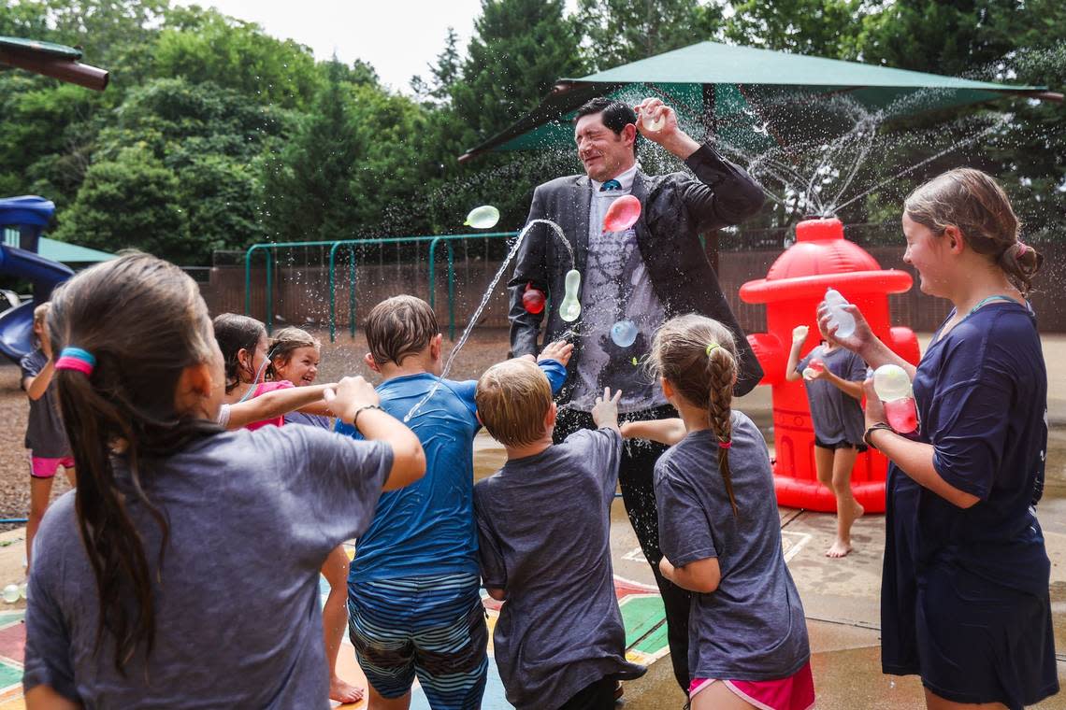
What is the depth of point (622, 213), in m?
2.775
